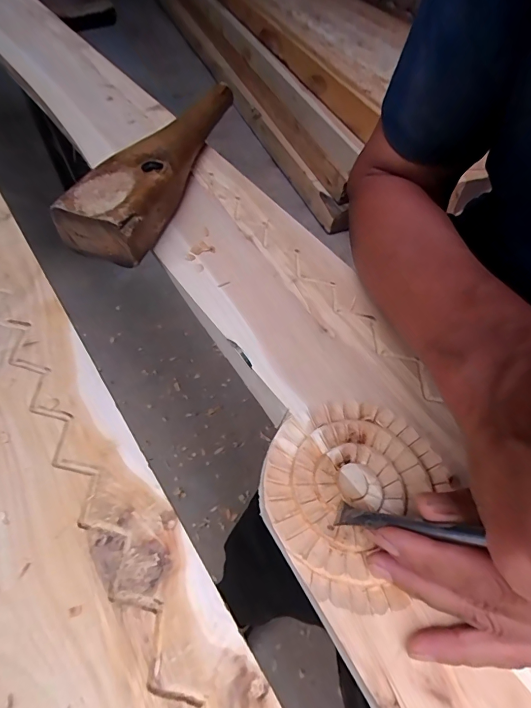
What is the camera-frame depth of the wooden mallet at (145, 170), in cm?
37.3
